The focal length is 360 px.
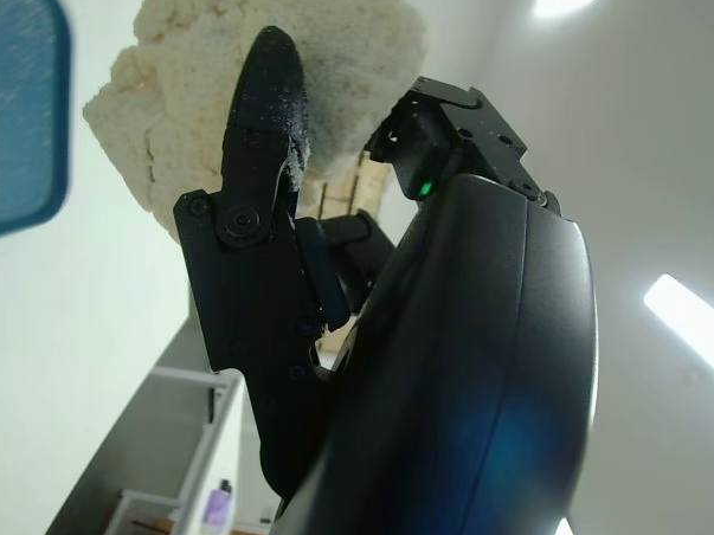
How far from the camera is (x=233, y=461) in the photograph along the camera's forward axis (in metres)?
1.593

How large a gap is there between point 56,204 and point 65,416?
0.797 ft

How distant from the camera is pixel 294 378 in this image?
0.074m

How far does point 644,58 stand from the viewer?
2334mm

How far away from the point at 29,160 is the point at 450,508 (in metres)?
0.351

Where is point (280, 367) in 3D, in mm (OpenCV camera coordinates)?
(-16, 21, 74)

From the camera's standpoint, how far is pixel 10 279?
26.5cm

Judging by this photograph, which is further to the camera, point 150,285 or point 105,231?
point 150,285

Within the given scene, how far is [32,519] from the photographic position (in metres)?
0.342

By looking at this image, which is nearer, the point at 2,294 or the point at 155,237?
the point at 2,294

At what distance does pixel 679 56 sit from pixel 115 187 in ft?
9.954

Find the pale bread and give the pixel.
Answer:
[343, 49]

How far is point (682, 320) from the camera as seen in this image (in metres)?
1.763

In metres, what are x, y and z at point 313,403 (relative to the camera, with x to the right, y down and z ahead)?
(-0.009, 0.028, 0.074)

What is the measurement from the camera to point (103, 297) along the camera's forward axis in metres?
0.403

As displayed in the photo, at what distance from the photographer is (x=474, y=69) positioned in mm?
3644

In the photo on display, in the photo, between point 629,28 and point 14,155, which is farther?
point 629,28

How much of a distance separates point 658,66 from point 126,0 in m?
3.037
